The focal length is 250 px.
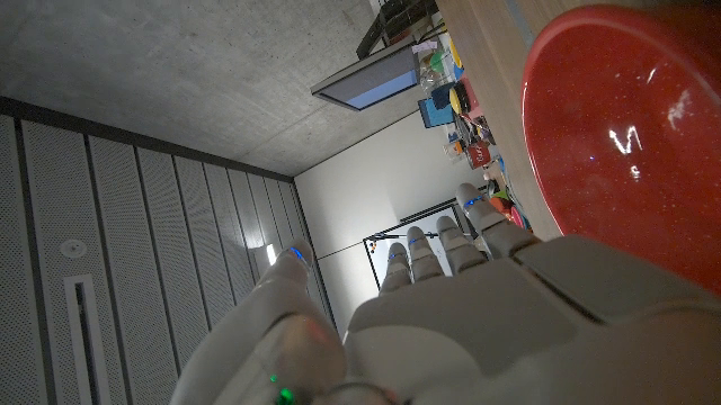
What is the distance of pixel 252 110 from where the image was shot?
61.90 inches

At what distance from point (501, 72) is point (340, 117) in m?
1.770

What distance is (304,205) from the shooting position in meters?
2.707

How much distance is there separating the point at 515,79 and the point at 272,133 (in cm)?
182.8

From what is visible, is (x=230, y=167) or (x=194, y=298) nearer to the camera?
(x=194, y=298)

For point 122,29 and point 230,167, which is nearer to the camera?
point 122,29

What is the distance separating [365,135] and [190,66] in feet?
5.047

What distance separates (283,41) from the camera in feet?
3.959

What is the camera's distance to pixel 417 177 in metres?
2.296

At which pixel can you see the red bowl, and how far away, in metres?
(632,134), 0.166 metres

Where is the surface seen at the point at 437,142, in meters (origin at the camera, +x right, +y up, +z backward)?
(0.685, 0.604, -2.252)

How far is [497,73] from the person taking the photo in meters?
0.366

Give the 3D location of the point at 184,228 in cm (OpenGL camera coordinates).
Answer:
(-106.0, -7.7, -149.0)

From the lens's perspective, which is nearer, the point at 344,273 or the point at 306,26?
the point at 306,26

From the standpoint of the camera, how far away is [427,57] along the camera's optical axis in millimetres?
1140

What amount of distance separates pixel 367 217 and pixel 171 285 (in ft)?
5.199

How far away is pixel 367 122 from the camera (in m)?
2.217

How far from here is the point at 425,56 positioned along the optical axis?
114.6 centimetres
